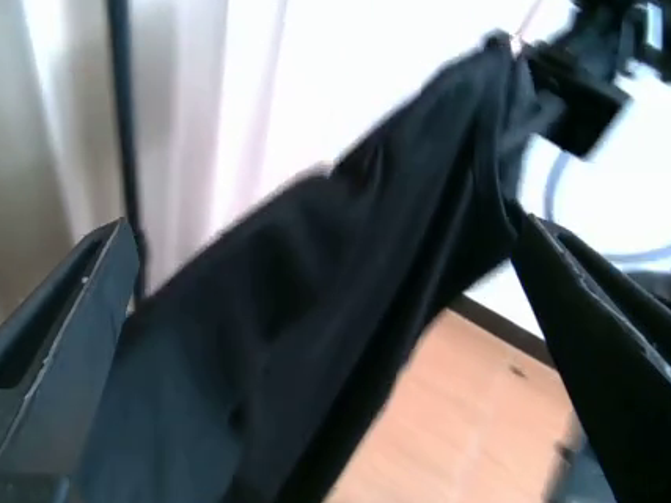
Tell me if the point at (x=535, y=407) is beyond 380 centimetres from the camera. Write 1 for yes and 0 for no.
0
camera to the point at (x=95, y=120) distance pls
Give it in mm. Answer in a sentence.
Relative to the camera, the point at (x=95, y=120) sits at a depth of 612 millimetres.
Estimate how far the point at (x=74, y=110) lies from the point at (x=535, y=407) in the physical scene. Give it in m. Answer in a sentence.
The direct distance between the point at (x=535, y=407) and the point at (x=74, y=110) works out to 1.502 metres.
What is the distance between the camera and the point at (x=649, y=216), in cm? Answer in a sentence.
The distance from the camera to the point at (x=649, y=216) is 133.3 centimetres.
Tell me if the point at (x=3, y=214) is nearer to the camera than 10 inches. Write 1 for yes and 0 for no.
0
